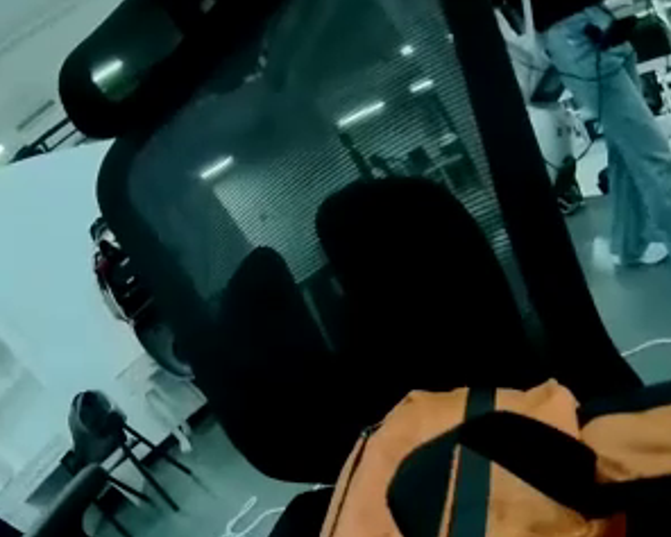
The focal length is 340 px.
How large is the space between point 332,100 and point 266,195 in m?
0.12

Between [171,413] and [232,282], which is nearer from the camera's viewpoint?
[232,282]

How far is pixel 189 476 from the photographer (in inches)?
70.13

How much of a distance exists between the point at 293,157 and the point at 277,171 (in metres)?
0.02

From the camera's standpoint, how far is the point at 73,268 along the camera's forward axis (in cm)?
237.8

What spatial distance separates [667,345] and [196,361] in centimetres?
123.8

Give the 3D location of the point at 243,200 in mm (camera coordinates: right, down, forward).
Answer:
(-99, -76, 389)

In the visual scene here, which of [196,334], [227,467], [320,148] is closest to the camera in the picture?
[320,148]

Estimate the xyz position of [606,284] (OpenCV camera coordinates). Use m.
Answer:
(1.155, -0.005, 1.248)

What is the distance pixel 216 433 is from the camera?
212.9 cm

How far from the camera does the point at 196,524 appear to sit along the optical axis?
1289 millimetres

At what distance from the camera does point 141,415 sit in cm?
220.5

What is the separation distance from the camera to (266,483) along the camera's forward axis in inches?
51.04

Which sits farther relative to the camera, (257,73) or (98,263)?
(98,263)

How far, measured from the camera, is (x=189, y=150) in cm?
41.5

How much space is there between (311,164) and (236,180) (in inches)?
3.73

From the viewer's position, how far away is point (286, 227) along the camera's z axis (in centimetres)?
36.5

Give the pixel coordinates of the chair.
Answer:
(332, 193)
